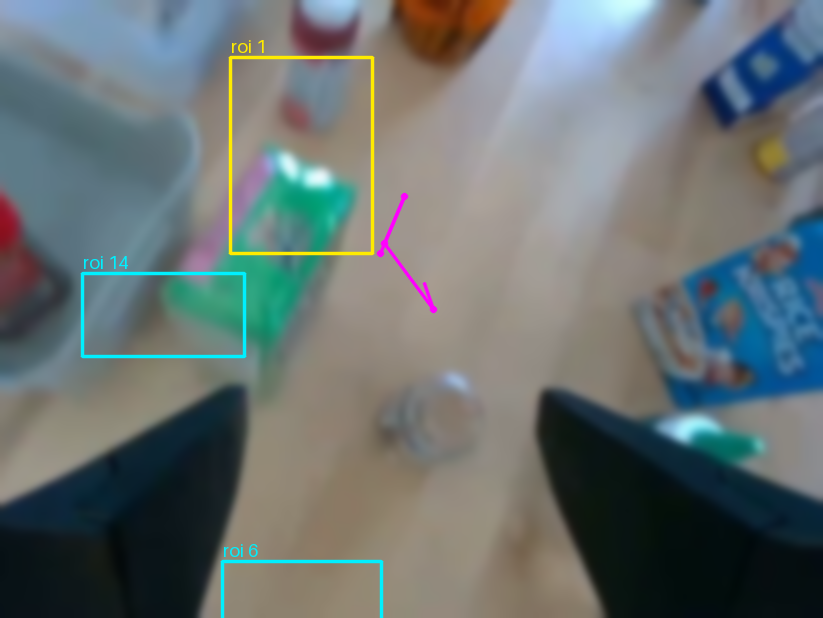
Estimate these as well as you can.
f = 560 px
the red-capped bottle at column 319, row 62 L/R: left
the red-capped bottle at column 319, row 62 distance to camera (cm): 28.8
